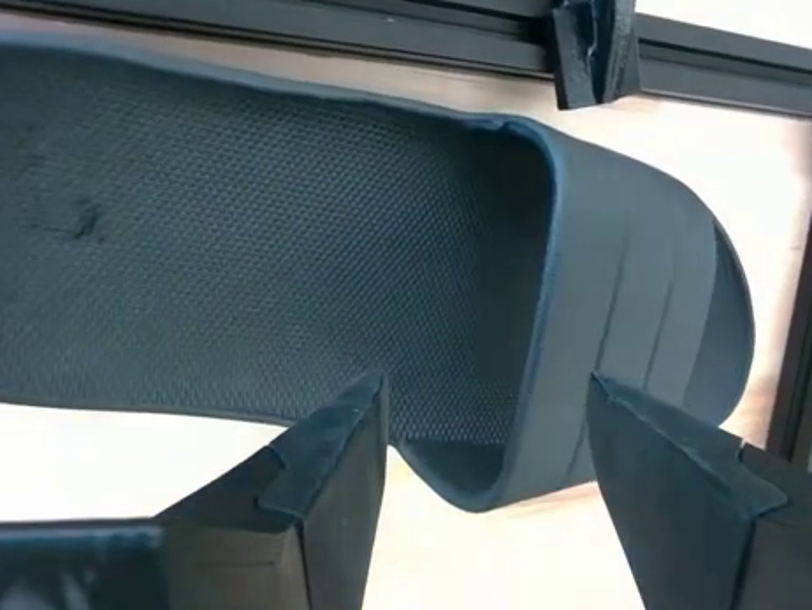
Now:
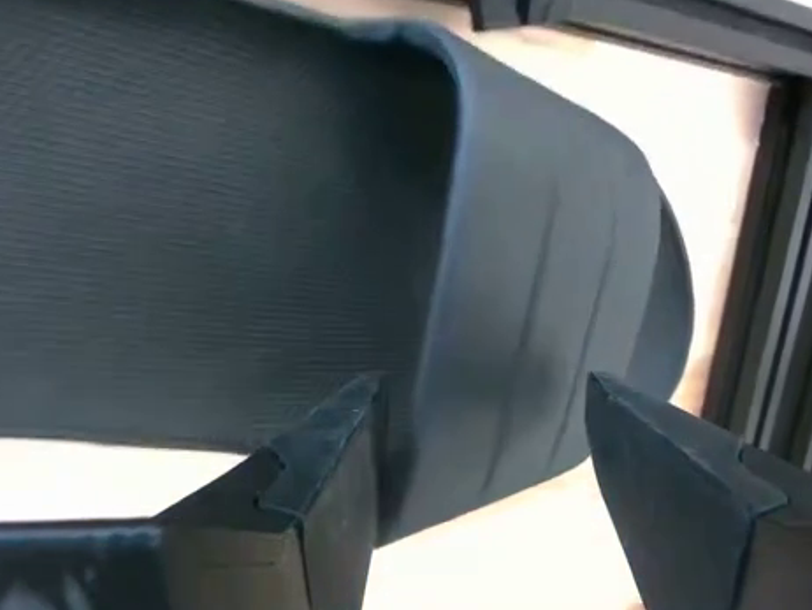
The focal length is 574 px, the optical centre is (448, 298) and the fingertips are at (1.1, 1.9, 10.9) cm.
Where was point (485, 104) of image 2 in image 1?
[575, 181]
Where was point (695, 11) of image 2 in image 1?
[751, 72]
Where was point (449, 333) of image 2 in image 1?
[545, 351]
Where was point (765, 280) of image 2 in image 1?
out of view
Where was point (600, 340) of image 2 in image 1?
[662, 358]
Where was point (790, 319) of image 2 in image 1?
out of view
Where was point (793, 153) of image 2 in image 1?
out of view
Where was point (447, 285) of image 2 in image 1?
[544, 314]
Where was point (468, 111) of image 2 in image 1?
[561, 188]
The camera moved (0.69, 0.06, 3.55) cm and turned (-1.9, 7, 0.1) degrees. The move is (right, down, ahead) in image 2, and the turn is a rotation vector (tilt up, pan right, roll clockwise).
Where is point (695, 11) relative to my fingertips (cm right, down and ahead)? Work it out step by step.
Match in image 1: (751, 72)
Lens distortion: small
Corrected for the turn = (751, 72) rotated by (1.9, -7, -0.1) degrees = (669, 62)
Shift in y = 62 - 11 = 51 px
Pixels from centre = 62 - 298 = -236 px
Depth = (focal length · move down - pixels from centre · move ahead) / shift = (574 · 0.06 - (-236) · 3.55) / 51 = (34.44 - (-837.8)) / 51 = 872.24 / 51 = 17.1 cm
Right of the camera = (x - centre x) · depth / focal length = (695 - 448) · 17.1 / 574 = 7.4 cm
Down from the camera = (y - centre y) · depth / focal length = (11 - 298) · 17.1 / 574 = -8.6 cm
From the fingertips = (right, down, depth) - fingertips = (7.4, -8.6, 17.1) - (1.1, 1.9, 10.9) = (6.3, -10.5, 6.2) cm
Is that point where the fingertips would close? no
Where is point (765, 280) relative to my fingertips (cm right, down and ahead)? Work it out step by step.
Match in image 1: out of view, so can't triangulate
Depth ≈ 22.0 cm
Right of the camera ≈ 12.3 cm
Down from the camera ≈ -0.7 cm
From the fingertips = (right, down, depth) - fingertips = (12.3, -0.7, 22.0) - (1.1, 1.9, 10.9) = (11.2, -2.6, 11.1) cm
Is that point where the fingertips would close? no
